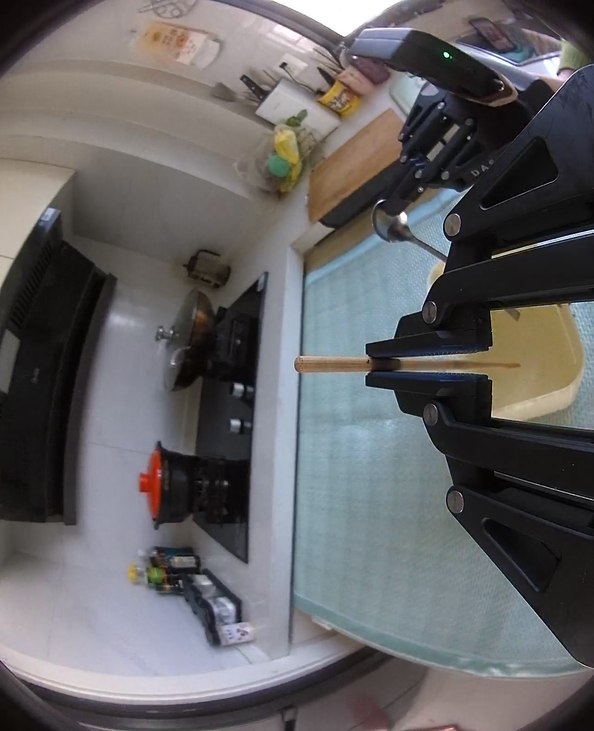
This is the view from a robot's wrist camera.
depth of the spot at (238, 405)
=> about 0.688 m
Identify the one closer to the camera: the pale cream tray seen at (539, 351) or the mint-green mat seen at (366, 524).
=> the pale cream tray
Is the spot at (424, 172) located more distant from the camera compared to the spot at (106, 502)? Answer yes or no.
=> no
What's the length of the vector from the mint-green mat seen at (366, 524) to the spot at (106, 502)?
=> about 0.854 m
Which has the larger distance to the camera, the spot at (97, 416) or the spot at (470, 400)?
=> the spot at (97, 416)
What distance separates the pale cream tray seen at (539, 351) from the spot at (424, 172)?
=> about 0.233 m
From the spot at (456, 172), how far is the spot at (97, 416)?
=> about 1.065 m
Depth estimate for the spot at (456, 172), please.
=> about 0.126 m
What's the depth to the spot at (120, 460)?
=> about 0.785 m
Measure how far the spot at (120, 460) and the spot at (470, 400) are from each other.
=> about 1.027 m
